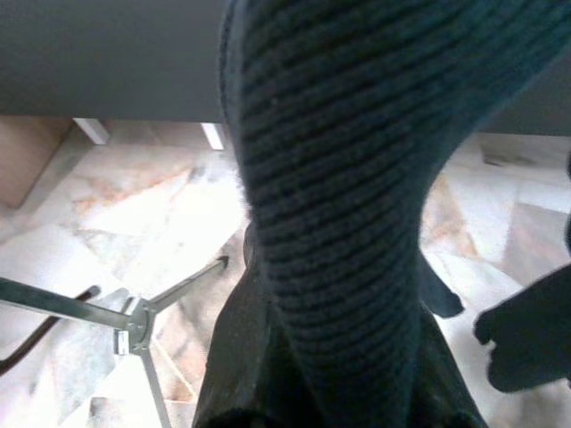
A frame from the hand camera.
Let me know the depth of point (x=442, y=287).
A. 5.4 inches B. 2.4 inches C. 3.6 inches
A
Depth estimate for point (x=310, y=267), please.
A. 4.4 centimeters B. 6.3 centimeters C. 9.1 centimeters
B
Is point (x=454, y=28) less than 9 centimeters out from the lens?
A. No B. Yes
B
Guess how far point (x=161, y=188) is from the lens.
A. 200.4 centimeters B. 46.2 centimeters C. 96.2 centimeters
C
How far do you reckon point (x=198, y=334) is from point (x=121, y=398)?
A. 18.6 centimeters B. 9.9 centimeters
A
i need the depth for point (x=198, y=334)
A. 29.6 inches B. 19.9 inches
A
